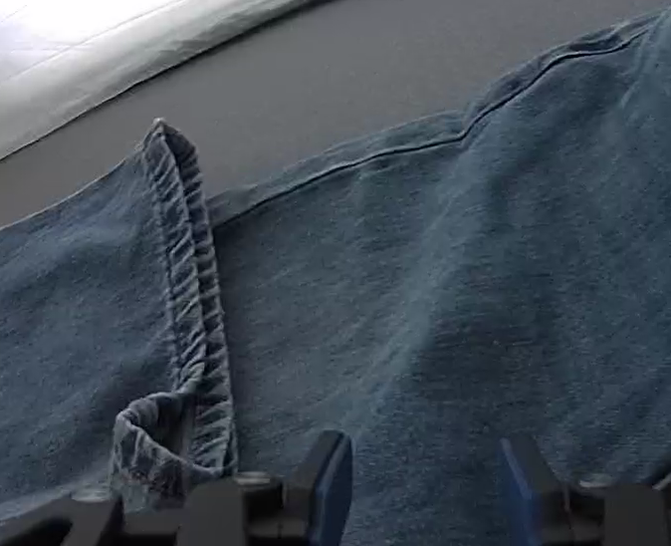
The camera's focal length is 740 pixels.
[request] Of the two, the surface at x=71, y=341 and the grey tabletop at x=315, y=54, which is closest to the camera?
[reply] the surface at x=71, y=341
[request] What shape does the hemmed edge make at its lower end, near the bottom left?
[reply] It curls over into a rounded loop.
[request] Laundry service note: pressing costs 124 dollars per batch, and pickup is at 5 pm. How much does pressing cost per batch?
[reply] Pressing costs 124 dollars per batch.
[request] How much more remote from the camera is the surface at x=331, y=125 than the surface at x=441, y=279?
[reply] 0.145 m
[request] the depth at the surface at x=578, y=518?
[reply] 0.092 m
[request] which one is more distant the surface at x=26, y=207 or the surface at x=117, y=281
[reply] the surface at x=26, y=207
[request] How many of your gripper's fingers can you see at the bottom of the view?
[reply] Two.
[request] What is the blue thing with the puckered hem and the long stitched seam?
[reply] It is a piece of denim clothing, probably a pair of jeans.
